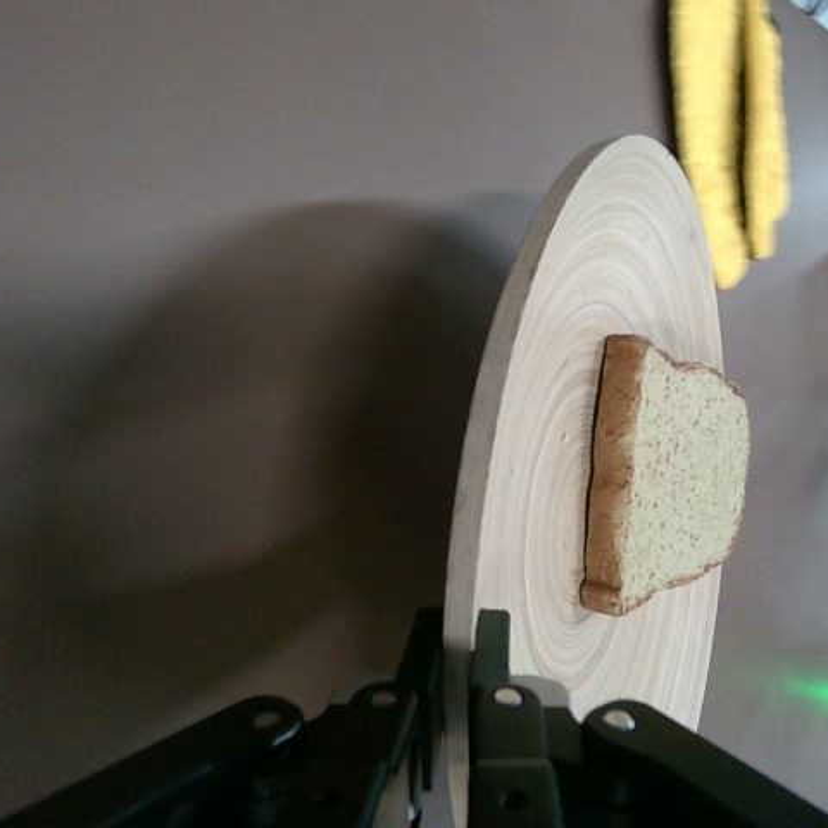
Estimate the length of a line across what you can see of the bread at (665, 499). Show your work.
Actual span ≈ 9.2 cm
Opposite edges: (658, 591), (678, 362)
Span in the image = √((678 - 658)² + (591 - 362)²) = 230 px
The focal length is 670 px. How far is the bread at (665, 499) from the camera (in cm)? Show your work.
Depth = focal length · actual span / span in the image = 670 · 9.2 / 230 = 26.8 cm
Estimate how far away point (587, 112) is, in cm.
38.4
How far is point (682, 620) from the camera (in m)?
0.323
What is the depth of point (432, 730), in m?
0.134
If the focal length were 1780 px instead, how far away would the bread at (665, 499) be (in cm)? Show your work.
Depth = focal length · actual span / span in the image = 1780 · 9.2 / 230 = 71.2 cm
